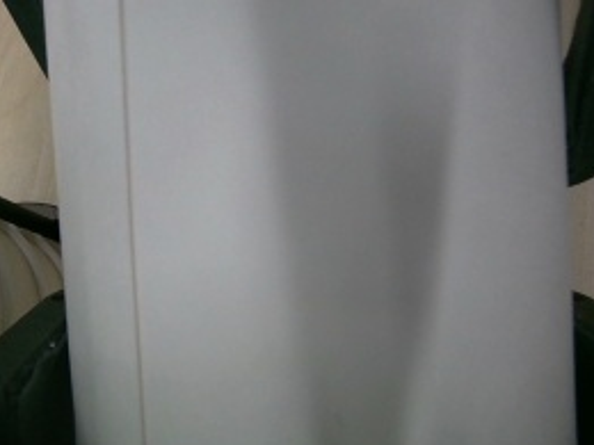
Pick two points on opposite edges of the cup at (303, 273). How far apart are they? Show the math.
True size ≈ 6.2 cm
Opposite edges: (65, 273), (567, 273)
Apparent size = 567 - 65 = 502 px
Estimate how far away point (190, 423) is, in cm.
5.3
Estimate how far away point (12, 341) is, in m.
0.071
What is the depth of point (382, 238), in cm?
5.0
